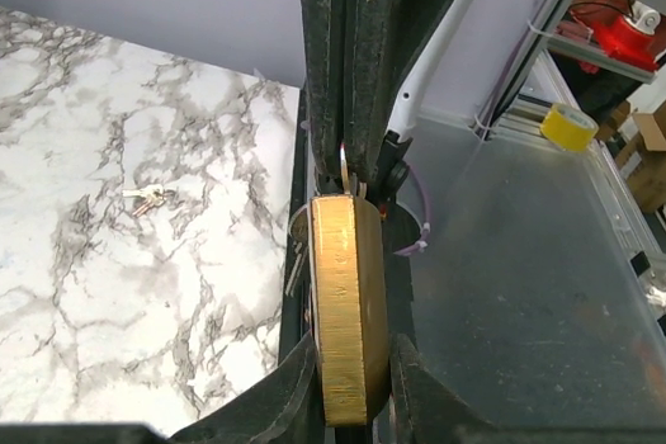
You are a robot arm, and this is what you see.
In real life, the brass padlock is about 4.5 cm long.
distance from the brass padlock seen at (x=348, y=291) to the marble seen at (x=114, y=316) is roughly 41.4 cm
Of the marble and the brass padlock, the one in front from the camera's view is the brass padlock.
